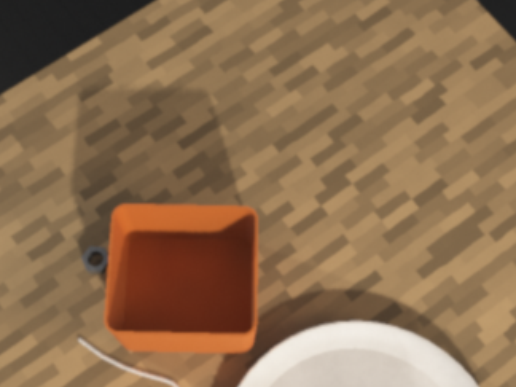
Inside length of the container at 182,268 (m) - 0.129 meters
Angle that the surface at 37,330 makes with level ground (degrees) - 0 deg
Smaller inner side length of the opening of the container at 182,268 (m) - 0.116 meters
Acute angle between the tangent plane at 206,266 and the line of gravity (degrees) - 90 deg
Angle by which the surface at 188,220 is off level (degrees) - 90 deg
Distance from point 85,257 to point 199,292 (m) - 0.123 meters
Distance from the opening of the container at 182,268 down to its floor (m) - 0.094 meters
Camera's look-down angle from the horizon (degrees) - 68 deg
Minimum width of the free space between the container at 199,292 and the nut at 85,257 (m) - 0.014 meters
